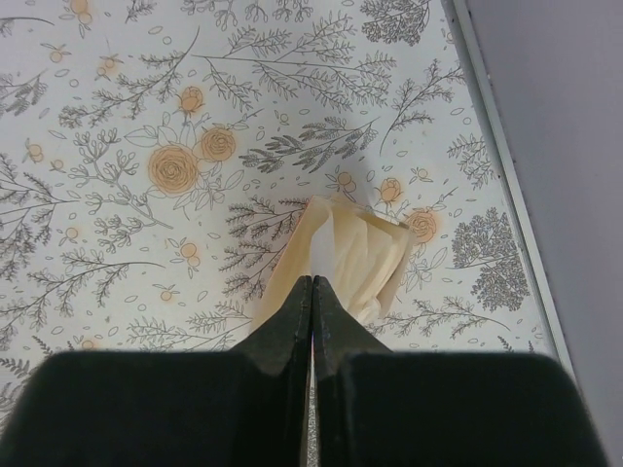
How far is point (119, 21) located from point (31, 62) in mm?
74

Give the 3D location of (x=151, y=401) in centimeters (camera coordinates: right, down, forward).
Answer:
(-1.3, 1.3, 3.1)

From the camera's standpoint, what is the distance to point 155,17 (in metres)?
0.289

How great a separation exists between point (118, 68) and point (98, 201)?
0.105 meters

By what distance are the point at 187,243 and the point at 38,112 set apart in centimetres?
15.2

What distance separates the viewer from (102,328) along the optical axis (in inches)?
12.30

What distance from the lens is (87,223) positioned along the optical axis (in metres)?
0.303

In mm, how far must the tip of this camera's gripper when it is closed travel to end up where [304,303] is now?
38

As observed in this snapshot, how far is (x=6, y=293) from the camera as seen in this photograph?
306mm

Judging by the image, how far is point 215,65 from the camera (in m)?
0.294

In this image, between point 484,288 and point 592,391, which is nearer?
point 484,288

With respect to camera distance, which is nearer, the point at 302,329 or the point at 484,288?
the point at 302,329

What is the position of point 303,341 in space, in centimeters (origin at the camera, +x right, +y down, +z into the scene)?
(-0.3, 2.3, 8.6)

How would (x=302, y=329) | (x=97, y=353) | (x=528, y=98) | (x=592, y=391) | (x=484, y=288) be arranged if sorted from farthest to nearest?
(x=592, y=391) > (x=484, y=288) > (x=528, y=98) > (x=302, y=329) > (x=97, y=353)

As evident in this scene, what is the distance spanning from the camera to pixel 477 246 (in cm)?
31.8

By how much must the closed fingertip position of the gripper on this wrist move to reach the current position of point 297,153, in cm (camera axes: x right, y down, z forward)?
(-1.3, -8.7, 15.5)

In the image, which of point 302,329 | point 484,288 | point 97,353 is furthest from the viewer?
point 484,288

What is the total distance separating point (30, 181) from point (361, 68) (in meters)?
0.276

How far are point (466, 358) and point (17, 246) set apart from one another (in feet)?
1.211

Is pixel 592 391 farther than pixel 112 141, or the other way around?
pixel 592 391

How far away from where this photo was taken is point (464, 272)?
0.320 meters

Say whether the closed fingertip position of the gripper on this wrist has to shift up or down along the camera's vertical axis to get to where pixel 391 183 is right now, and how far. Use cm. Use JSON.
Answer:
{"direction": "up", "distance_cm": 6.3}

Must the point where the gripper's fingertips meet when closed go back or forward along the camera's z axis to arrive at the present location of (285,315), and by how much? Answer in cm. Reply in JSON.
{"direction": "back", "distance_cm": 4.8}

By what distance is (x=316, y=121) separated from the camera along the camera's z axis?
0.991 feet

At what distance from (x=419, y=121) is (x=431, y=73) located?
38 millimetres

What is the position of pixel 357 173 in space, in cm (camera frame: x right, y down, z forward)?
(3.4, -5.2, 30.8)

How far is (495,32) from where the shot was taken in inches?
11.60
